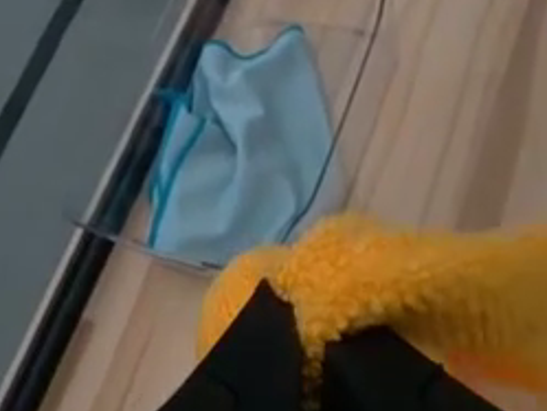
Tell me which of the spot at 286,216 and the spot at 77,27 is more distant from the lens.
The spot at 77,27
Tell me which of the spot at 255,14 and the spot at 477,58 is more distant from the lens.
The spot at 255,14
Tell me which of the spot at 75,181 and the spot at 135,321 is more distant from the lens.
The spot at 75,181
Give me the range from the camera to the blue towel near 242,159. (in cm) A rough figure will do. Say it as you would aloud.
Fifty-one centimetres
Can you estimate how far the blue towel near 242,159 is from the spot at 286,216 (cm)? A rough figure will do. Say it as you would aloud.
Five centimetres
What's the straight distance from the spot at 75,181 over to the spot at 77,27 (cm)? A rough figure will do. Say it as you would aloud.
Forty-nine centimetres
